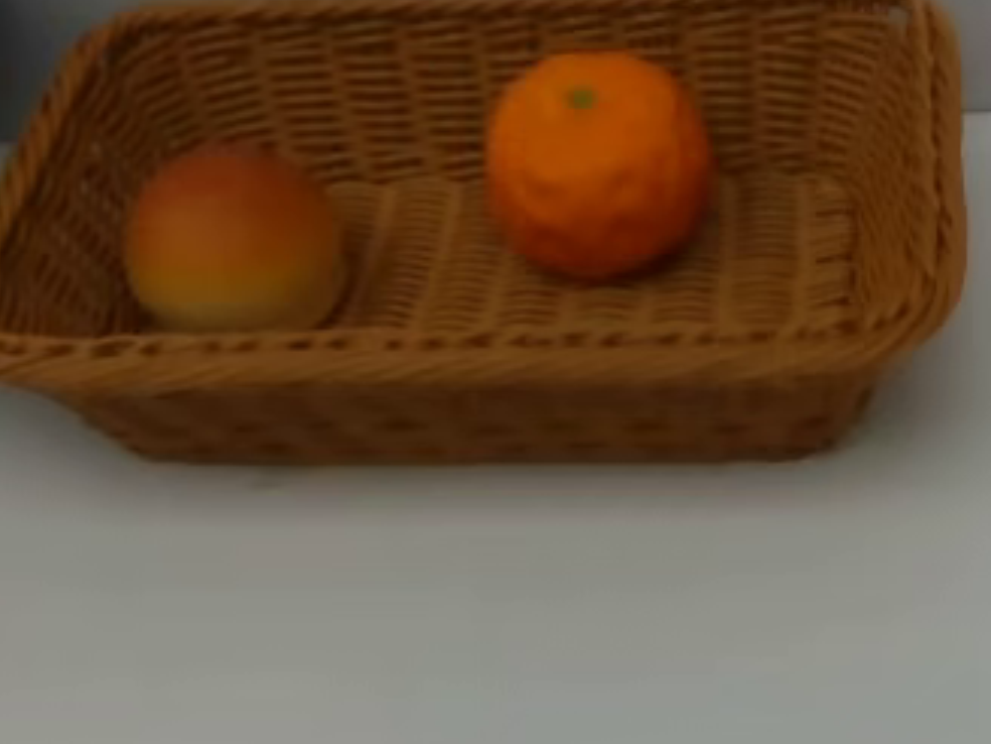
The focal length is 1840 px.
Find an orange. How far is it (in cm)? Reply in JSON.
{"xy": [593, 155], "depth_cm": 56.0}
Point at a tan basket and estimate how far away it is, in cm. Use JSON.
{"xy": [750, 349], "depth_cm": 48.9}
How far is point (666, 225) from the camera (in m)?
0.58
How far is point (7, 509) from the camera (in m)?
0.56
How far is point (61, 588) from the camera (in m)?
0.54
